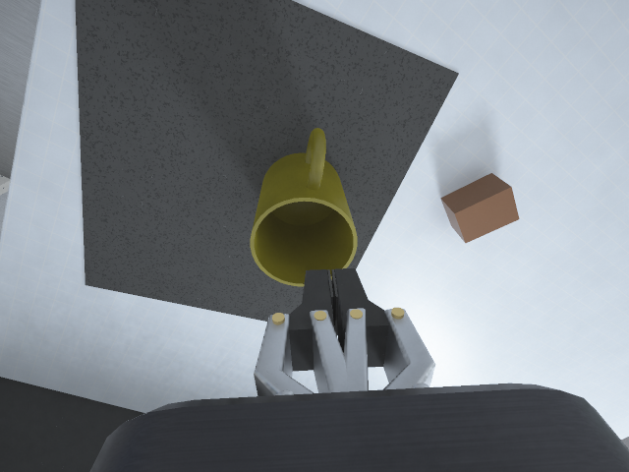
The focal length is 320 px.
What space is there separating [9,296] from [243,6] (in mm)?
431

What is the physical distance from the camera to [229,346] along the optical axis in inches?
17.99

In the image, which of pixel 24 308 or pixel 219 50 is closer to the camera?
pixel 219 50

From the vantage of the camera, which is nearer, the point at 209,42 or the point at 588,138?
the point at 209,42

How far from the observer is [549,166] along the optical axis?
0.331 meters

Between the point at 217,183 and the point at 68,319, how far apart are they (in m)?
0.291

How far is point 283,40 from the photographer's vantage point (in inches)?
10.14

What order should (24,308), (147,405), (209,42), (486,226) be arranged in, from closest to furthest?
1. (209,42)
2. (486,226)
3. (24,308)
4. (147,405)

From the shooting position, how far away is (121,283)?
38.3 centimetres

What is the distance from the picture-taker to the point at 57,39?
0.251 meters

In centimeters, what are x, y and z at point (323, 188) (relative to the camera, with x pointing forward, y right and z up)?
(24.5, 0.7, 3.7)

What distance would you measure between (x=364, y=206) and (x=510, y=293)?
0.254 meters

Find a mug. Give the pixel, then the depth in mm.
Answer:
(303,223), 346 mm

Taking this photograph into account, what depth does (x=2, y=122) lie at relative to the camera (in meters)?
1.148

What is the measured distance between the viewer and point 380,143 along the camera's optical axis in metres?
0.307

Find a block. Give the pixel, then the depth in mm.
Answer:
(481, 207), 312 mm

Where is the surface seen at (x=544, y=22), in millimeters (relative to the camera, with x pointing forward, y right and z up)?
(261, 191, 177)

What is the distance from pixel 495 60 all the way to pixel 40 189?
0.447 metres

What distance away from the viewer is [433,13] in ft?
0.833
